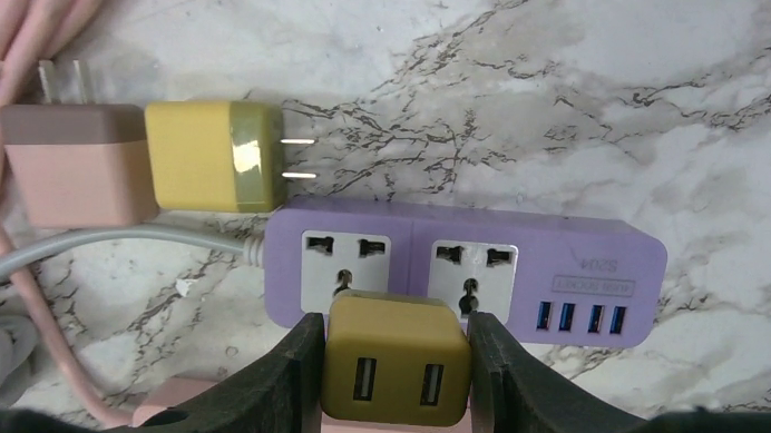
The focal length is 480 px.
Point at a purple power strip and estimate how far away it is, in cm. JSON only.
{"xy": [589, 265], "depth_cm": 19.1}
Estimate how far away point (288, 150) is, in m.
0.202
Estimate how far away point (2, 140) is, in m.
0.183
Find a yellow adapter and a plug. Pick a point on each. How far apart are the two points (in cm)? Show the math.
Yellow adapter: pixel (396, 363), depth ≈ 12.0 cm
Plug: pixel (75, 143), depth ≈ 17.2 cm
Difference in the image plane ≈ 13.7 cm
Depth difference = 17.2 - 12.0 = 5.2 cm
Total distance = sqrt(difference in the image plane^2 + depth difference^2) = sqrt(13.7^2 + 5.2^2) = 14.7 cm
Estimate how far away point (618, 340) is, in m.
0.201
